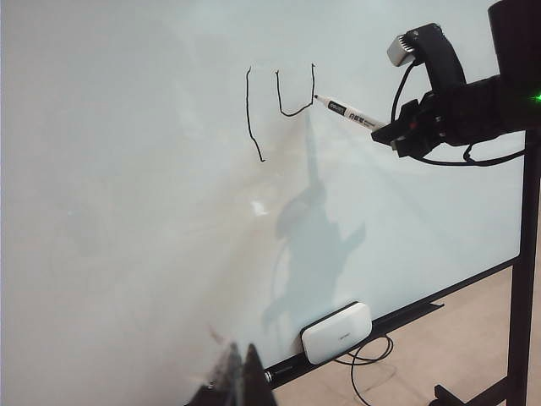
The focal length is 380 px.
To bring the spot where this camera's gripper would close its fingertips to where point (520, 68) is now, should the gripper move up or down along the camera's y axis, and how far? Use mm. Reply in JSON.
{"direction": "up", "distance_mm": 151}

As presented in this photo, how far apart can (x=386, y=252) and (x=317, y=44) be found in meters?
0.367

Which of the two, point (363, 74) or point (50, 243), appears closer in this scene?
point (50, 243)

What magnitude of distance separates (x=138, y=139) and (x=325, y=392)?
4.239 feet

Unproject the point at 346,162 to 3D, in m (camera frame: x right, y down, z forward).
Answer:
(0.108, -0.065, 0.604)

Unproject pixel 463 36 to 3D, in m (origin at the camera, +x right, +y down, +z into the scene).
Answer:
(0.314, -0.282, 0.651)

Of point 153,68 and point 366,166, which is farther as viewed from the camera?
point 366,166

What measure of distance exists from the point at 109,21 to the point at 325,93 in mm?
292

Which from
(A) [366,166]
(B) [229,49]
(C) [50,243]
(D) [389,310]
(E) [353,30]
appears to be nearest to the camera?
(C) [50,243]

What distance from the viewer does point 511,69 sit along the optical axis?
12.84 inches

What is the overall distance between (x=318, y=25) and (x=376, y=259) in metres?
0.389

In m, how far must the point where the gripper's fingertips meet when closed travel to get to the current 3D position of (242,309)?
0.497

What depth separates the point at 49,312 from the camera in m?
0.462

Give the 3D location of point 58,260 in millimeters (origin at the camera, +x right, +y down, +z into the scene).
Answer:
(-258, 67, 455)

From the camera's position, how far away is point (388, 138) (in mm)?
427

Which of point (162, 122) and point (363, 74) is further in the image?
point (363, 74)

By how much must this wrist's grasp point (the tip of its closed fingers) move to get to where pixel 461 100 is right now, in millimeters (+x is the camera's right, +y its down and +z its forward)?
(186, -138, 277)

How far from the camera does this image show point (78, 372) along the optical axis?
49.1 centimetres

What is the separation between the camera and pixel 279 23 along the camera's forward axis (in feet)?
1.674

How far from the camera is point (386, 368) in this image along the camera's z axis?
4.953 ft

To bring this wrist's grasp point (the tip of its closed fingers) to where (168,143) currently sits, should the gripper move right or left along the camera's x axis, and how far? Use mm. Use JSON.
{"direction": "left", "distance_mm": 128}

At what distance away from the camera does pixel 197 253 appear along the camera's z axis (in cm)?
52.8

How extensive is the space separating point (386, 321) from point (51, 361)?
1.726 feet

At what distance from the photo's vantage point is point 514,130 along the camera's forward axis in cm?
34.9

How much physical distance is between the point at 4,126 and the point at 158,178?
0.166 m

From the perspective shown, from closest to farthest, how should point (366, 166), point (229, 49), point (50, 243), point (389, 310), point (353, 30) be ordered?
point (50, 243), point (229, 49), point (353, 30), point (366, 166), point (389, 310)

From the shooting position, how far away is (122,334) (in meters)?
0.506
